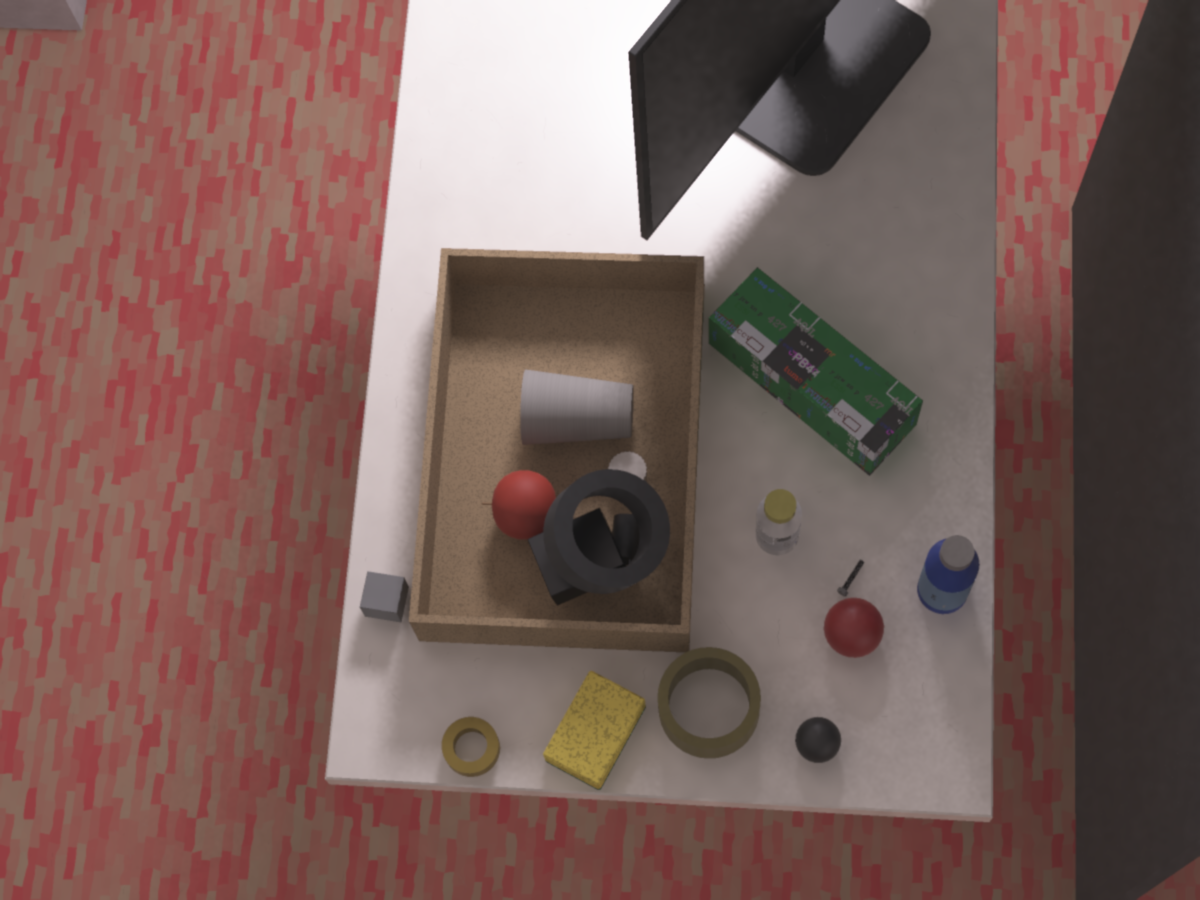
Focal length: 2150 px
[INFO] depth of the box at 814,371: 207 cm.
[INFO] estimated depth of the ball at 853,627: 200 cm.
[INFO] measured depth of the spot at pixel 81,591: 284 cm.
[INFO] nearer item, the spot at pixel 61,102 vs the spot at pixel 898,760: The spot at pixel 898,760.
